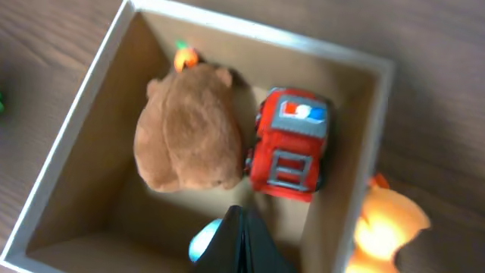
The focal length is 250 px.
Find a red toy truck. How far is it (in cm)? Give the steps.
Pixel: (283, 158)
Opposite edges: (257, 137), (323, 149)
Apparent size = sqrt((323 - 257)^2 + (149 - 137)^2) = 67 px
Real size ≈ 5.4 cm
Distance = focal length * real size / apparent size = 250 * 5.4 / 67 = 20.1 cm
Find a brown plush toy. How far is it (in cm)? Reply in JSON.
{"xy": [187, 137], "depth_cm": 16.2}
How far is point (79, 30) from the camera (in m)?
0.281
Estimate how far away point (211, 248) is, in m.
0.066
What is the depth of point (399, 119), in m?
0.251
